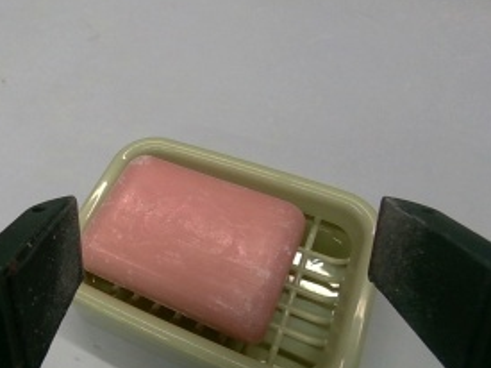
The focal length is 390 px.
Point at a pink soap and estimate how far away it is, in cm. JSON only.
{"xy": [190, 238], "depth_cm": 14.2}
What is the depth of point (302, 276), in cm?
16.0
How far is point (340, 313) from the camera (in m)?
0.141
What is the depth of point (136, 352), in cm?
16.6
